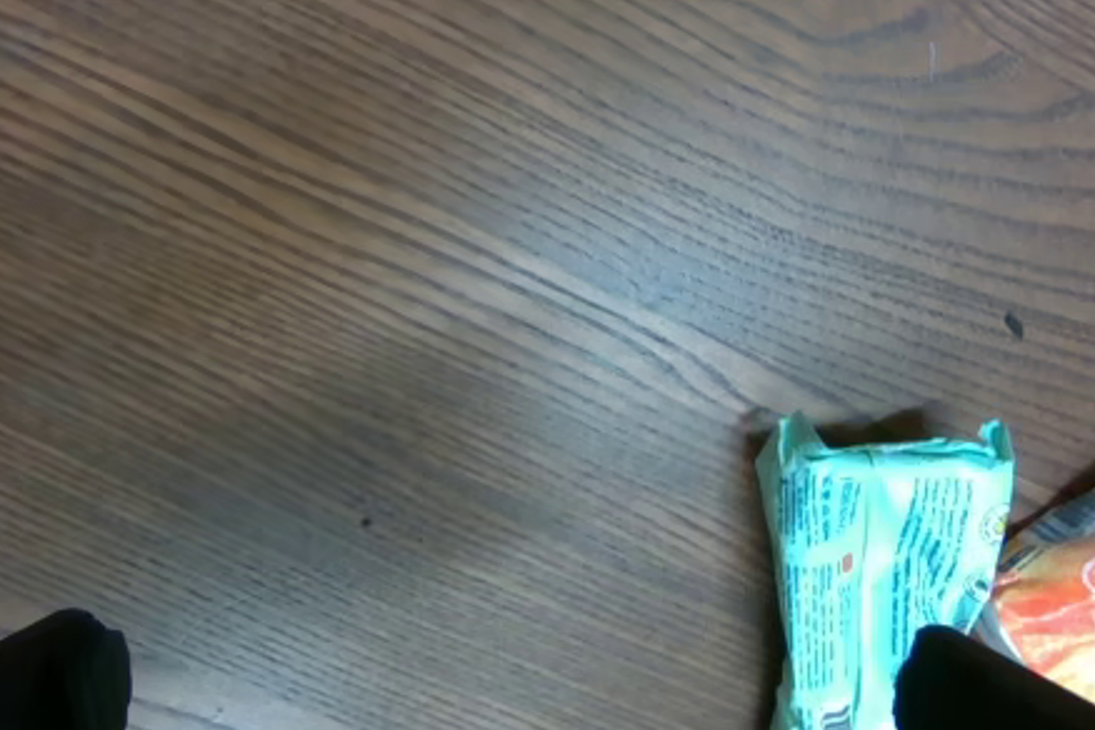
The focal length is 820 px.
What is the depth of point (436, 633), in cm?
26.1
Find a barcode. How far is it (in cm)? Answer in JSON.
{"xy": [838, 721], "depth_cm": 25.1}
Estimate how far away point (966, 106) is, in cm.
25.6
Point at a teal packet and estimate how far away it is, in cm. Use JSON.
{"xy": [883, 511], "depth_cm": 23.8}
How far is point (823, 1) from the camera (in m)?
0.248
